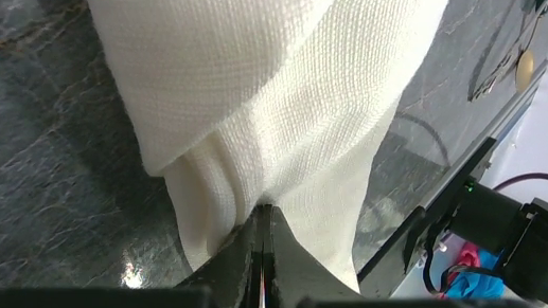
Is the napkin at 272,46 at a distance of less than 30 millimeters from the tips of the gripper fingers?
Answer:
no
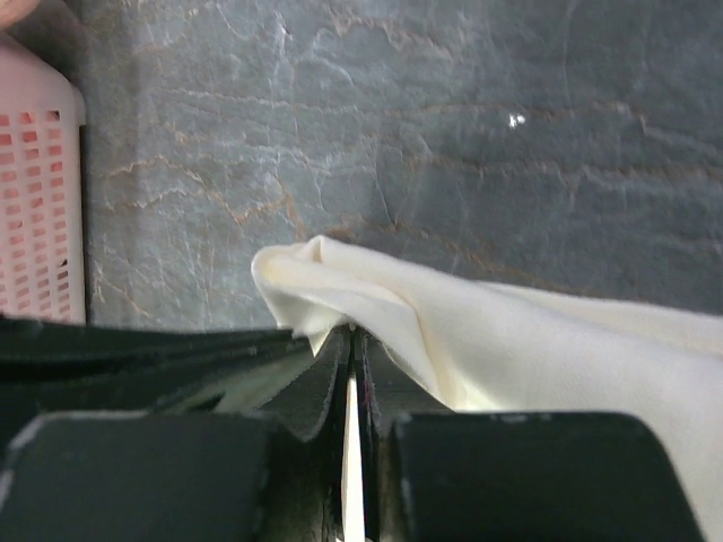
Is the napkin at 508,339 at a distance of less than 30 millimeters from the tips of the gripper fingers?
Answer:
no
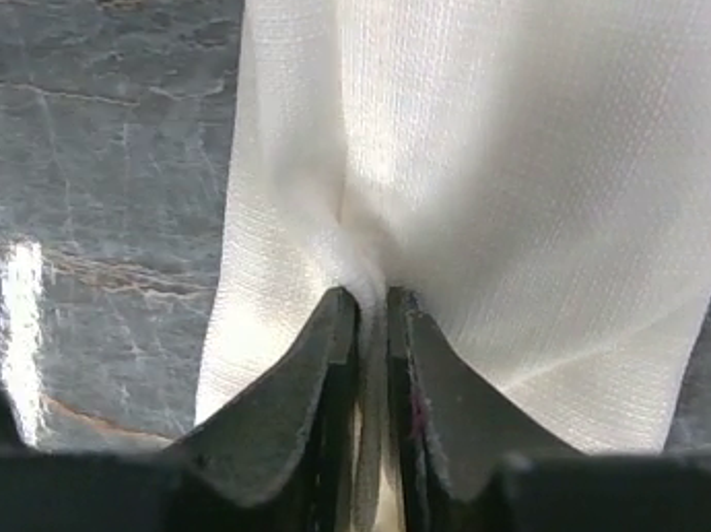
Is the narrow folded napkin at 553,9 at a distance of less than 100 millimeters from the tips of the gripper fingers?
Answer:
yes
